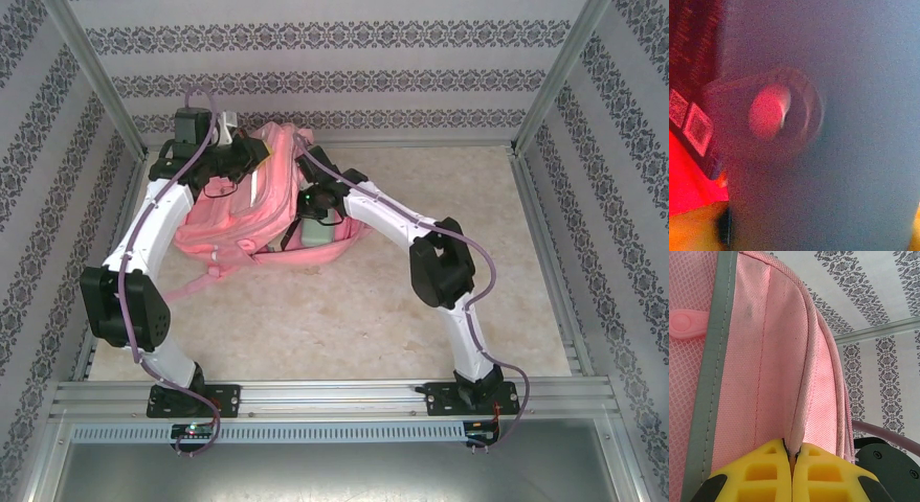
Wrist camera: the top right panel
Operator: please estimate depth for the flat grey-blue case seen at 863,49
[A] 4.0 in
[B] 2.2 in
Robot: B
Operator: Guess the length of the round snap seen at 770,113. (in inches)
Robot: 0.5 in
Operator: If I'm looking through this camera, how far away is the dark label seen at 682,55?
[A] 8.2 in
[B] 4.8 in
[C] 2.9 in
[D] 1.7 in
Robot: A
